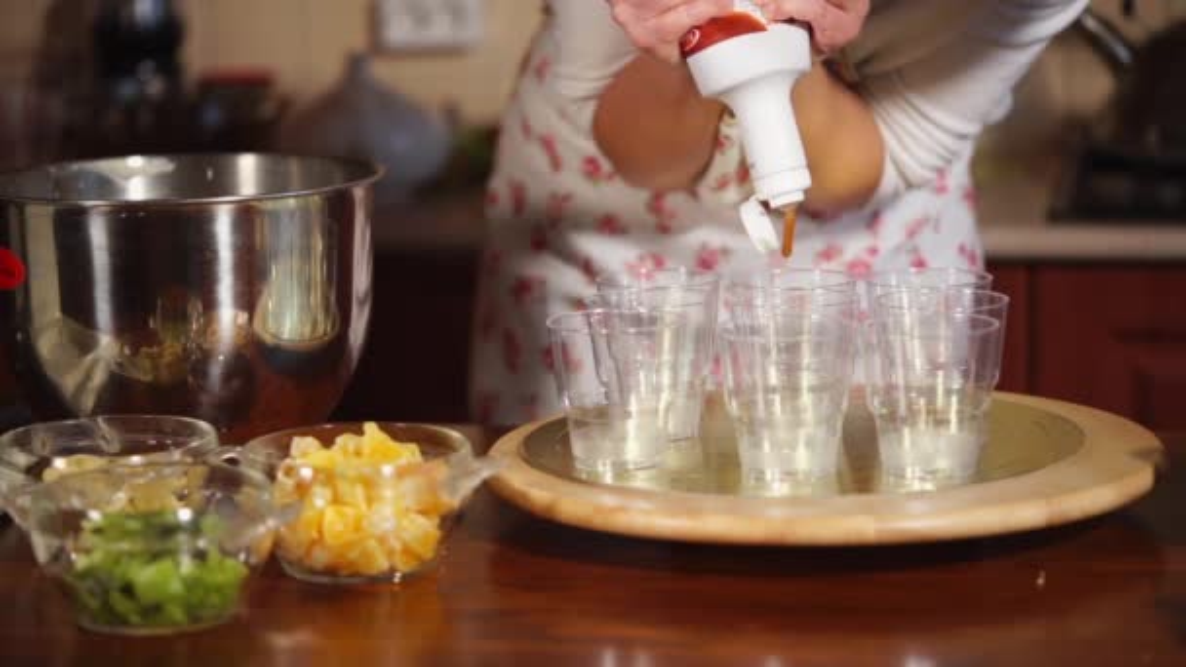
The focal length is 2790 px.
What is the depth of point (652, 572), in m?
1.545
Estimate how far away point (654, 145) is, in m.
2.048
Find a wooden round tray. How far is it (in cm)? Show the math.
Position in the image: (853, 510)
Endpoints: (496, 492), (1151, 469)
Size in the image = √((1151 - 496)² + (492 - 469)²) = 655 px
Actual size ≈ 37.1 cm
Depth = focal length × actual size / size in the image = 2790 × 37.1 / 655 = 158.0 cm
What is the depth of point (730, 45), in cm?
160.0
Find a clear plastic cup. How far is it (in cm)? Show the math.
Position in the image: (789, 391)
Endpoints: (785, 486), (792, 309)
Size in the image = √((792 - 785)² + (486 - 309)²) = 177 px
Actual size ≈ 10.3 cm
Depth = focal length × actual size / size in the image = 2790 × 10.3 / 177 = 162.4 cm
